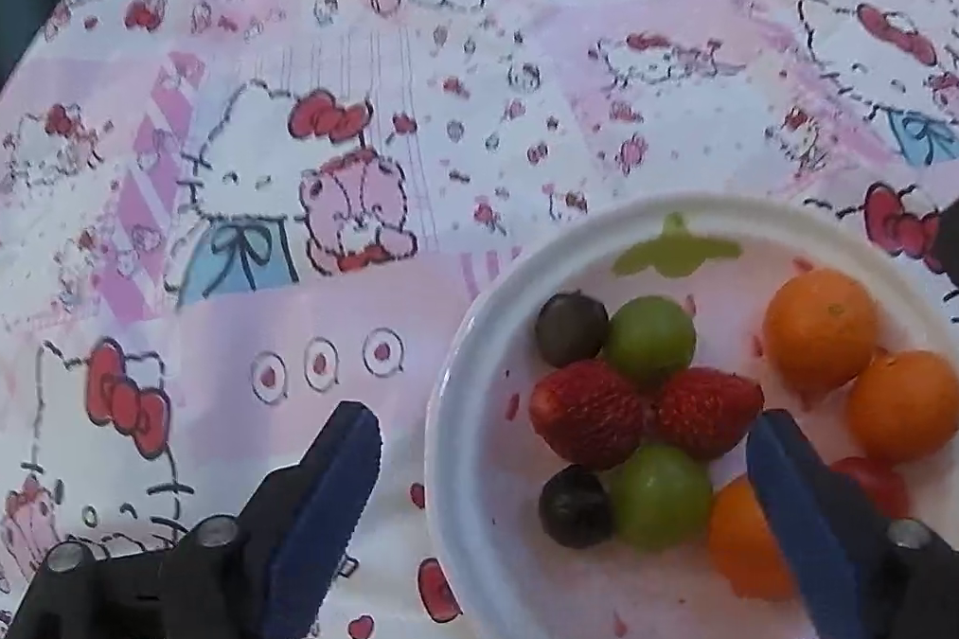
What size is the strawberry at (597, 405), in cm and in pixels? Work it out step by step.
Real size ~ 3.1 cm
Edges: (552, 448), (625, 380)
Apparent size = sqrt((625 - 552)**2 + (448 - 380)**2) = 100 px
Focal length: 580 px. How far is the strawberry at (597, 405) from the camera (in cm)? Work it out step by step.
Distance from the camera = focal length * real size / apparent size = 580 * 3.1 / 100 = 18.0 cm
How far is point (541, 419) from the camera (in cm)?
16.1
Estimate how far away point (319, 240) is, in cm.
20.5
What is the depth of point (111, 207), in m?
0.200
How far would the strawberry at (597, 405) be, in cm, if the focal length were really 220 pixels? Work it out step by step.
Distance from the camera = focal length * real size / apparent size = 220 * 3.1 / 100 = 6.8 cm
